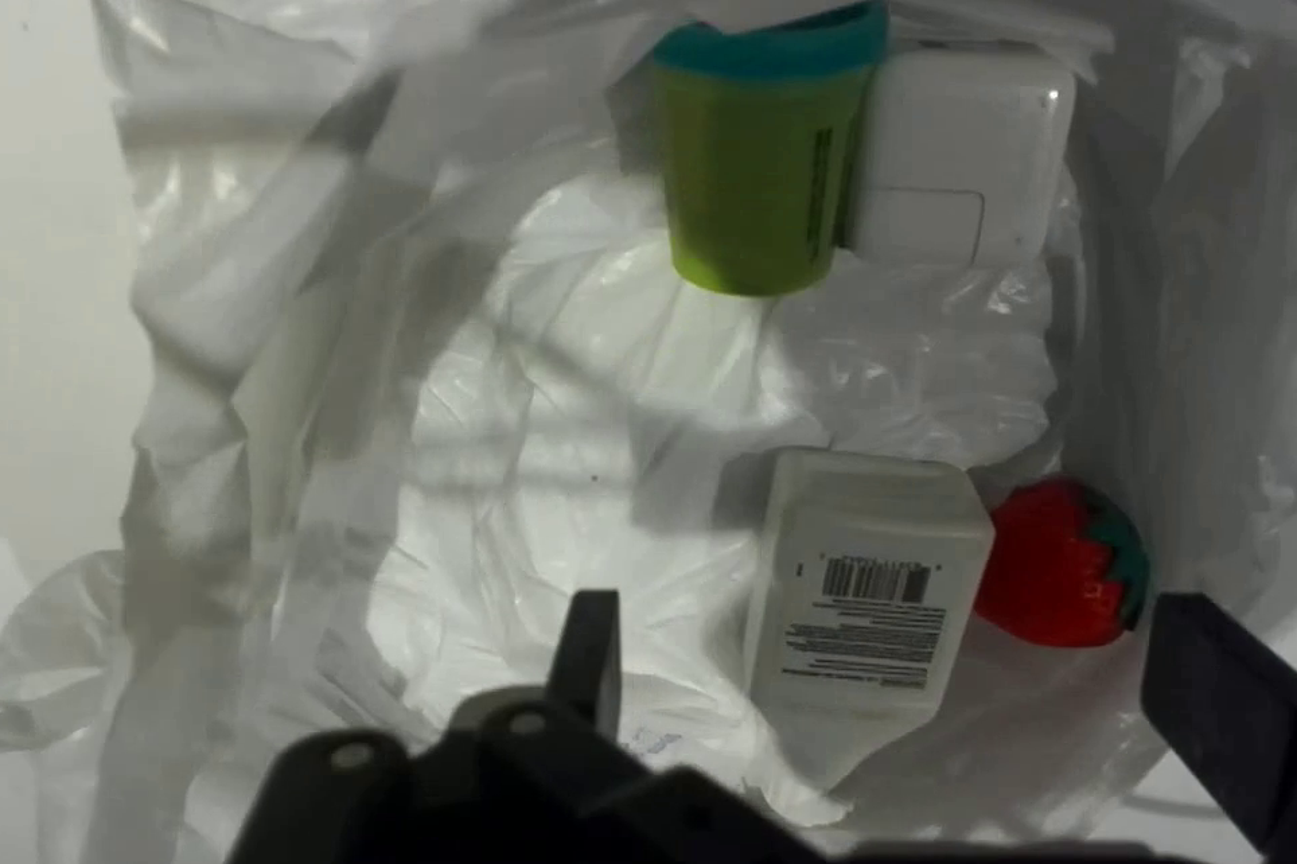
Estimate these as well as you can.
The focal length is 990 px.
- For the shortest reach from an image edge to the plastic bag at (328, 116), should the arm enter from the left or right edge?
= left
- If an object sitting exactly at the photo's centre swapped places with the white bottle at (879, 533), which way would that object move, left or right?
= right
